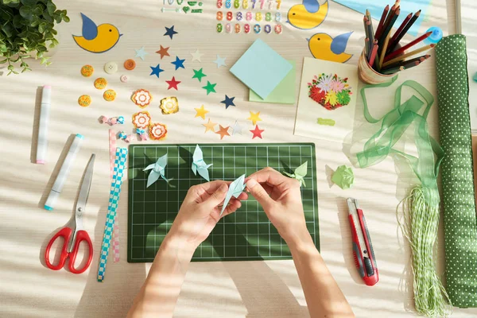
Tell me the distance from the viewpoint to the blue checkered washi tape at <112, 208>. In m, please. 0.805m
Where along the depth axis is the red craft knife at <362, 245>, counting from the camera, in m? 0.804m
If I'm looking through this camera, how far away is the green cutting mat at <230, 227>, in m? 0.812m
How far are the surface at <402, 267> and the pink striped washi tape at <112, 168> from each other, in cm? 50.4cm
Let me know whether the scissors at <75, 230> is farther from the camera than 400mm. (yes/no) Yes
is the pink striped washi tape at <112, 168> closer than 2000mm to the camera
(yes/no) Yes
